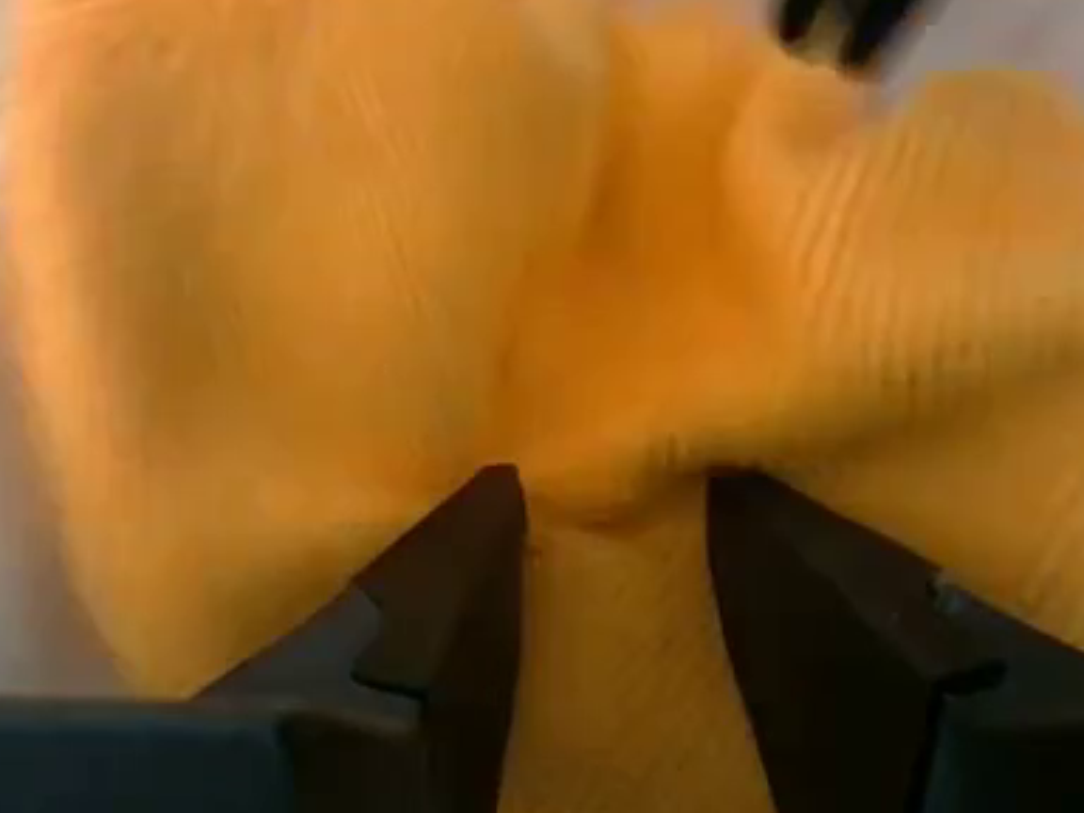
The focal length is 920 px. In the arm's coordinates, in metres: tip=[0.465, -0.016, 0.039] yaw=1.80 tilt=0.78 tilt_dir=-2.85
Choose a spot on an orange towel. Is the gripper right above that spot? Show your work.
Orange towel: at (602, 422)
Where the gripper would land: (611, 521)
Offset right in the image ≈ 0.000 m
Offset up in the image ≈ 0.011 m
Image right, in the arm's axes = (cos(yaw), sin(yaw)) = (cos(1.80), sin(1.80)) = (-0.227, 0.974)
Image up, in the arm's axes = (-sin(yaw), cos(yaw)) = (-0.974, -0.227)
Move = offset right × image right + offset up × image up = 0.000 × (-0.227, 0.974) + 0.011 × (-0.974, -0.227) = (-0.011, -0.002) m
Target = tip + move = (0.465, -0.016) + (-0.011, -0.002) = (0.454, -0.018) m
Length of the move = √((-0.011)² + (-0.002)²) = 0.011 m
Lined up (within 0.02 m)? 0.011 < 0.02, so yes
